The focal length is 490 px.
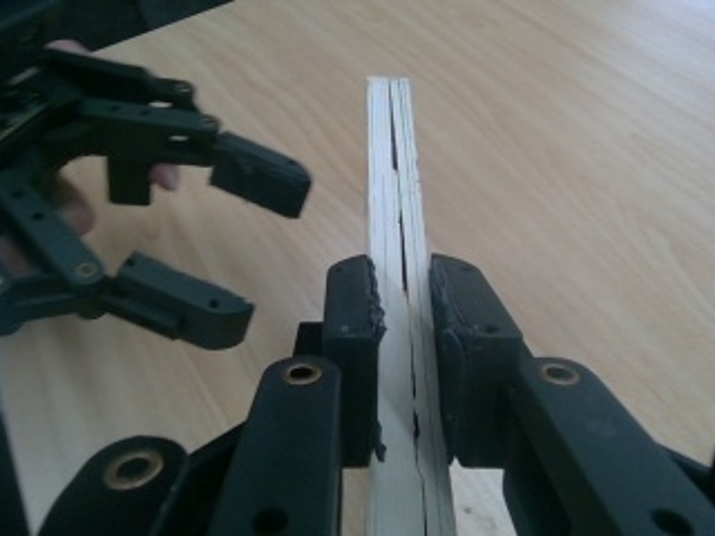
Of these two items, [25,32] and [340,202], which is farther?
[340,202]

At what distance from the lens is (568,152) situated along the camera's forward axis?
0.30 m

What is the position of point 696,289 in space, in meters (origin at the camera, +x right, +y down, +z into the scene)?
(0.173, 0.011, 0.246)

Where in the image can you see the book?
(396,202)

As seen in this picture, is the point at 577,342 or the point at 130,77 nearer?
the point at 130,77

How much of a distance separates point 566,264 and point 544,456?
0.22 metres

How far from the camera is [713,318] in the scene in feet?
0.78

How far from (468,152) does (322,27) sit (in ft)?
0.60

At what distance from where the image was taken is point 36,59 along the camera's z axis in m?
0.17

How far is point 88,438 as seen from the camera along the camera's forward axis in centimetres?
22.1

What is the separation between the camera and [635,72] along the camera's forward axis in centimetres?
34.7

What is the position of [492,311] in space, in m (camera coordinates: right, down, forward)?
(0.023, 0.007, 0.082)

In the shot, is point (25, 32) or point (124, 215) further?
point (124, 215)

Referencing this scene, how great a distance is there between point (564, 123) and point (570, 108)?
18mm

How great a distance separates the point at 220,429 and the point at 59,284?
0.353 ft

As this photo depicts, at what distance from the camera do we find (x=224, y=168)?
0.19m

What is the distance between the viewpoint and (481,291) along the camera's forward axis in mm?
89

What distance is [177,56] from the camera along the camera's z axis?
1.277 ft
